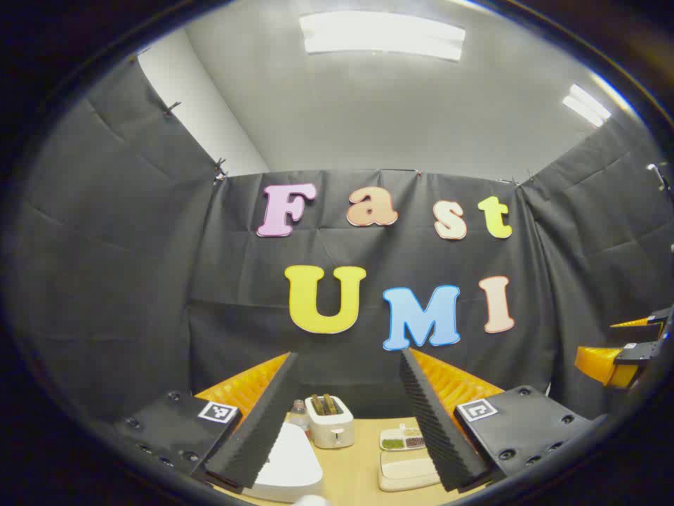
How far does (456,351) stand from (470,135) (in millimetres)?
2625

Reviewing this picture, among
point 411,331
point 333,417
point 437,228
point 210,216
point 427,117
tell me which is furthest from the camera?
point 427,117

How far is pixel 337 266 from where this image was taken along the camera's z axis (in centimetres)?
102.7

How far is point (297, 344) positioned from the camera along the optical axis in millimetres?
906

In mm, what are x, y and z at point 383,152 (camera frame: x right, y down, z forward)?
(591, -1487, 2625)

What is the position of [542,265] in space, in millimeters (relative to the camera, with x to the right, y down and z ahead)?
(1080, 72, 814)

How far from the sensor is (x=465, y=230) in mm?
1019

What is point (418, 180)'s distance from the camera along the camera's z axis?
1.182 metres

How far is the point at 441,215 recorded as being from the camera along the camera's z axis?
3.498 ft

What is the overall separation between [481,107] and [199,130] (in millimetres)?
2900

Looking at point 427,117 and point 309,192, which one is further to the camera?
point 427,117

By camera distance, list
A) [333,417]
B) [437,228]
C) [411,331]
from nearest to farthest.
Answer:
[333,417], [411,331], [437,228]

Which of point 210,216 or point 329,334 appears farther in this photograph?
point 210,216

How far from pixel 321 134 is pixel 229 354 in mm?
2763

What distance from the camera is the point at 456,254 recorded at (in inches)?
38.84

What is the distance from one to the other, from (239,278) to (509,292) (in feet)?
4.445

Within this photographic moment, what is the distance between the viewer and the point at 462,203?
3.562 feet

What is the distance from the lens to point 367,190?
3.877ft

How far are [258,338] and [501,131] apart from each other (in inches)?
125.75

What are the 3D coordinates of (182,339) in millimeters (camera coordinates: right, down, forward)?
(-782, 484, 847)

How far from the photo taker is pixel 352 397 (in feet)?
2.648

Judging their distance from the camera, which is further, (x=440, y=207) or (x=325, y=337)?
(x=440, y=207)

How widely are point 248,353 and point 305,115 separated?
2.702 m
